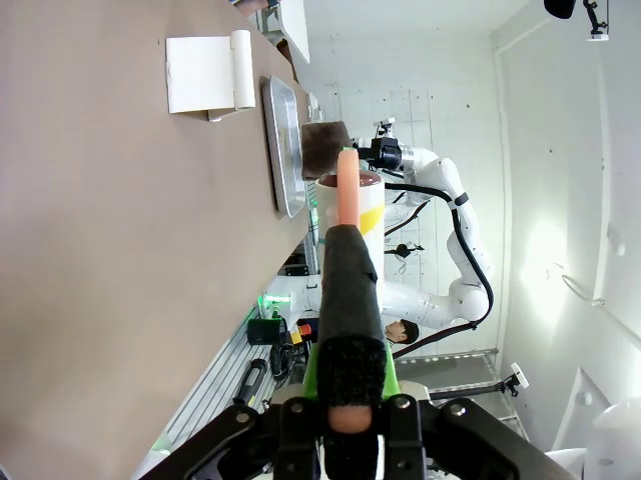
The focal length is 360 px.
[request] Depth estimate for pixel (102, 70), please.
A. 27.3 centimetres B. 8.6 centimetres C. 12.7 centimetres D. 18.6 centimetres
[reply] A.
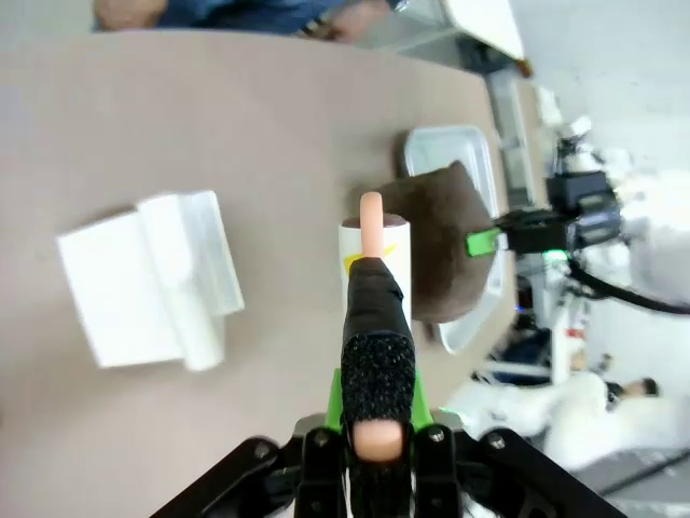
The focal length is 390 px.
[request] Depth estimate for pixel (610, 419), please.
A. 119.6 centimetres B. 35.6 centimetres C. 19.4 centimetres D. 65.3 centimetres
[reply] D.
